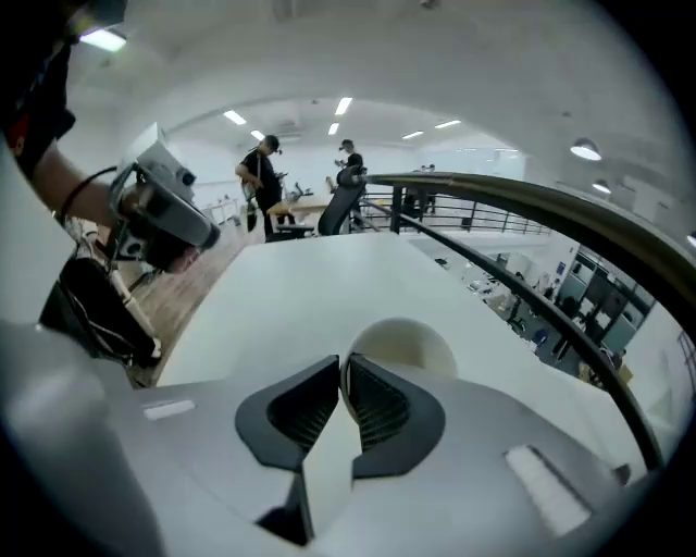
Does pixel column 227, row 380 appear closer to the camera than pixel column 250, row 269 in this picture?
Answer: yes
How far is pixel column 326, row 274 from where the picture was taken? A rough figure will do.
Answer: about 40 centimeters
So how far away from us is pixel column 462, row 366 in this picture? A rough figure will do.
Answer: about 19 centimeters
Tell which is farther away: pixel column 423, row 296 or pixel column 202, row 351.
Answer: pixel column 423, row 296
Give me the depth of pixel column 330, row 312. A rough figure will do.
Answer: about 30 centimeters
How far is pixel column 250, row 269 located from pixel column 330, row 312? A rough figure will do.
Answer: about 30 centimeters
Pixel column 423, row 296 and pixel column 462, row 366: distance? A rough figure will do.
Answer: about 16 centimeters
